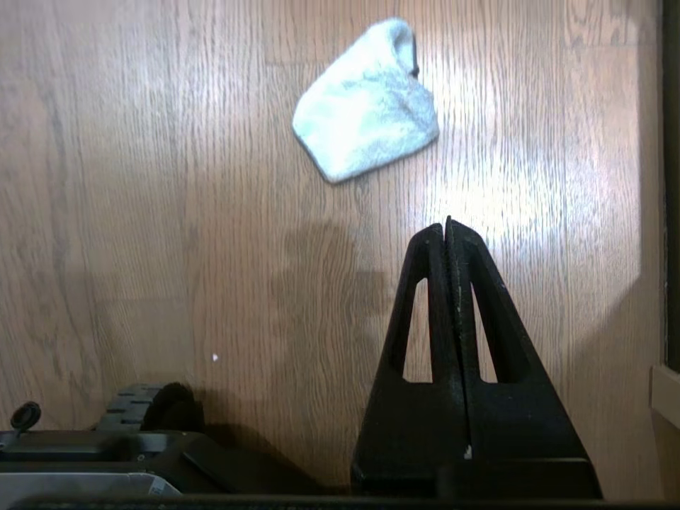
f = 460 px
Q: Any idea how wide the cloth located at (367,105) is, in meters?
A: Somewhere near 0.164 meters.
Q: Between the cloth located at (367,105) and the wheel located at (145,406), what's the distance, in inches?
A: It's about 16.5 inches.
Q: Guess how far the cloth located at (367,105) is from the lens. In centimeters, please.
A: Looks like 53.1 centimeters.
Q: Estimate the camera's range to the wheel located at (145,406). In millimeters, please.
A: Estimated at 500 millimeters.
